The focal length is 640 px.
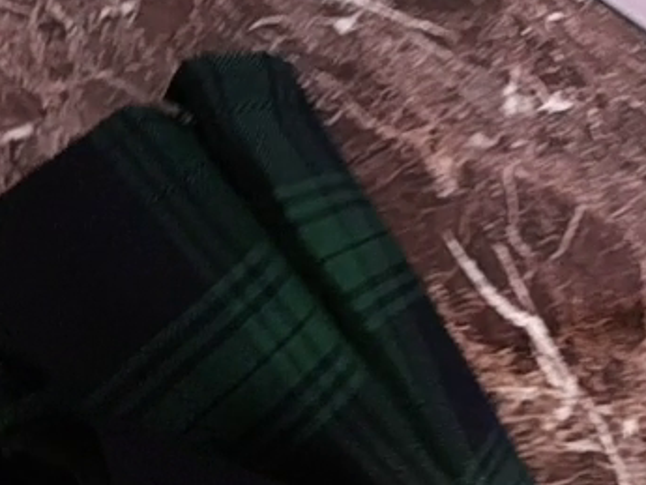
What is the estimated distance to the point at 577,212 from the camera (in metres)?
0.254

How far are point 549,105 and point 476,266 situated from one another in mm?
94

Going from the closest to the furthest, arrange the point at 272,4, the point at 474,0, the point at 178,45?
the point at 178,45
the point at 272,4
the point at 474,0

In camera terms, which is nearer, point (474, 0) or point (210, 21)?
point (210, 21)

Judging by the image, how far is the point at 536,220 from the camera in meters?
0.241

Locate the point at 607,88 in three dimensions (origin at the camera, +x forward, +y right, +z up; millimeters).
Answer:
(293, 141, 78)

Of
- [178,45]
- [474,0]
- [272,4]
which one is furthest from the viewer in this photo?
[474,0]

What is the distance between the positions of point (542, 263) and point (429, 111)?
7.1 cm

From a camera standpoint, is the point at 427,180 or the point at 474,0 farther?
the point at 474,0

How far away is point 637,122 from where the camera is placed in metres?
0.298

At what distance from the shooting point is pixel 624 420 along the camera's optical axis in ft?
0.771

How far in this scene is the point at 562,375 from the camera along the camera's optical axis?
225mm

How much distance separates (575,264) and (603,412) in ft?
0.196

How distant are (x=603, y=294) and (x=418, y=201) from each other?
96 millimetres

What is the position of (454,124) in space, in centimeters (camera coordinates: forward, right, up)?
(23.5, 4.9, 4.4)

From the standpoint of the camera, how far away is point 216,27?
202mm

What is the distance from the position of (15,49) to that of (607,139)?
24.9 centimetres

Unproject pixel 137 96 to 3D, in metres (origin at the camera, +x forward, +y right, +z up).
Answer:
(0.182, -0.054, 0.044)

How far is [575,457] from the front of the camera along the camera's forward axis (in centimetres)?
21.8

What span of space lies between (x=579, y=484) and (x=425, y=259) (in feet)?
0.342

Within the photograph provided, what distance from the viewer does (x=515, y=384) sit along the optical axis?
0.702ft

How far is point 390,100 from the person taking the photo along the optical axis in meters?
0.225

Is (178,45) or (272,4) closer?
(178,45)
